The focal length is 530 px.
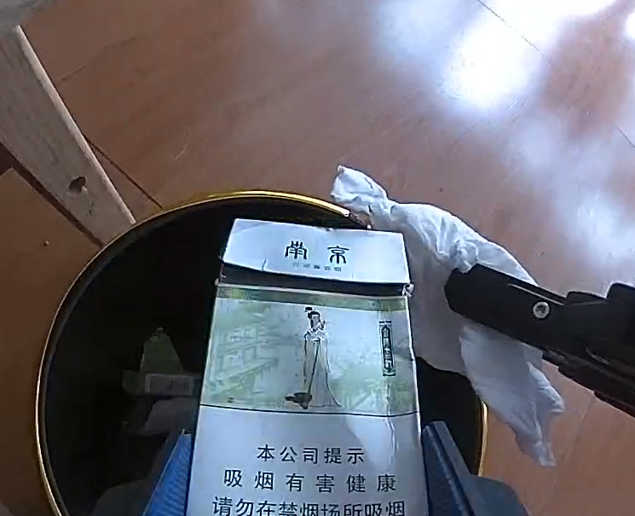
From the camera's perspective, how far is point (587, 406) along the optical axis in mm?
645

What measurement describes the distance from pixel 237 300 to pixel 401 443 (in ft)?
0.182

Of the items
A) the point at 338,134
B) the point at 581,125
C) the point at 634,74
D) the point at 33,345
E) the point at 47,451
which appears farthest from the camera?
the point at 634,74

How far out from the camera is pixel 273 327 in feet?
0.426

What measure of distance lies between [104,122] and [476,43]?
0.691 m

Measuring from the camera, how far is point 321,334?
0.129m

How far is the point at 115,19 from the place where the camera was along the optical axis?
68.6cm

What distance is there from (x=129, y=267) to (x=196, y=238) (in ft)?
0.138

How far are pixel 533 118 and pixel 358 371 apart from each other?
0.886 meters

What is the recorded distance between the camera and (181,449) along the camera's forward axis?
103 millimetres

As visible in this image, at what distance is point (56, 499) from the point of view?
0.642 feet

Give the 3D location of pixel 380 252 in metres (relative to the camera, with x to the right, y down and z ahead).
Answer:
(0.018, -0.002, 0.151)

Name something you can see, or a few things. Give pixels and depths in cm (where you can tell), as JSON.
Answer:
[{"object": "flattened cigarette pack", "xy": [314, 385], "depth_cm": 11.9}, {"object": "tissue", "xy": [502, 369]}]

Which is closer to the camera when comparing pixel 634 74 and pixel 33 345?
pixel 33 345

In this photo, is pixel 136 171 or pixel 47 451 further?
pixel 136 171

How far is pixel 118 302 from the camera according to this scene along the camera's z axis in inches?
11.26

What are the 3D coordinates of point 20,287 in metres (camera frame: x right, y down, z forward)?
(-0.315, 0.026, 0.494)

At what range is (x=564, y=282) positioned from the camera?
73.2 centimetres
